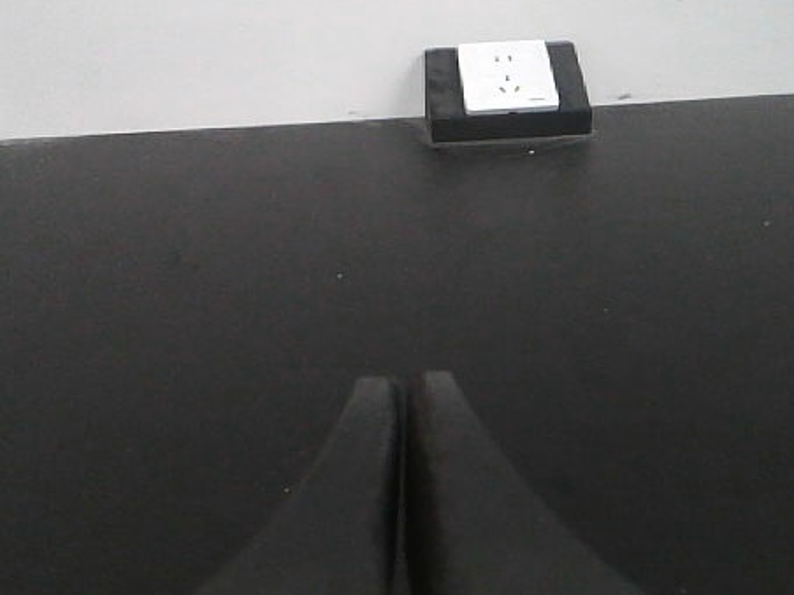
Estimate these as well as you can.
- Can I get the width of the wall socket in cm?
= 8.5
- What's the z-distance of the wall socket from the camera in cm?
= 80.8
